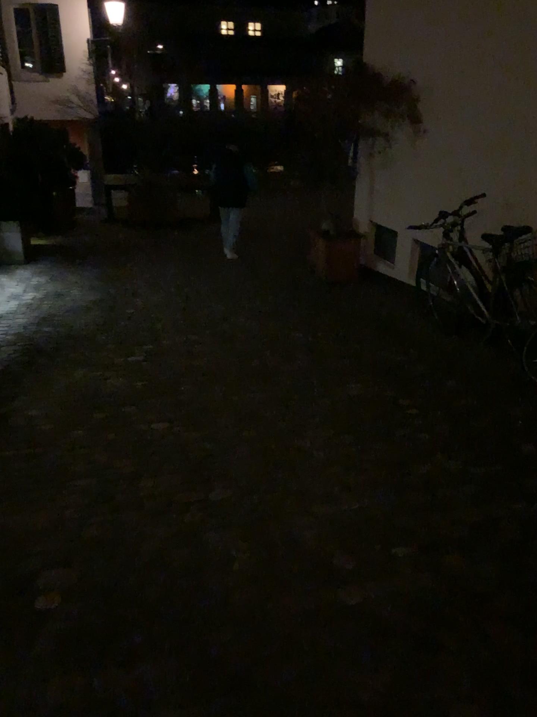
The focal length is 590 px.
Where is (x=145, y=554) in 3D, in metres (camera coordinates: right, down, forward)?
(-0.44, 0.74, 2.15)

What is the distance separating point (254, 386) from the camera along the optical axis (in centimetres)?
382

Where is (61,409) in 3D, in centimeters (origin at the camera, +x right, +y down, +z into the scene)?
(-119, 34, 342)

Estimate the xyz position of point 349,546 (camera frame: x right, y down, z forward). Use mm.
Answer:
(308, 732, 2227)

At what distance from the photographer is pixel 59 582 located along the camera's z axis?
2.00 m

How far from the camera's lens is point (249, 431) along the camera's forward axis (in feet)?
10.4

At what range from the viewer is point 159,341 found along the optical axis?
15.5 feet

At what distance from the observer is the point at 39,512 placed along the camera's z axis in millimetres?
2400

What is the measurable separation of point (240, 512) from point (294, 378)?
1.66 meters

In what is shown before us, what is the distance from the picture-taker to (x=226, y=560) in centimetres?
213

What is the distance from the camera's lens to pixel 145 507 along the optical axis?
2.45 m

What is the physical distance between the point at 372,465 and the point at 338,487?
28 cm

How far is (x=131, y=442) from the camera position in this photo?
119 inches

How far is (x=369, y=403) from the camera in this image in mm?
3602

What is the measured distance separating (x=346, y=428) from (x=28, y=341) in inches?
108
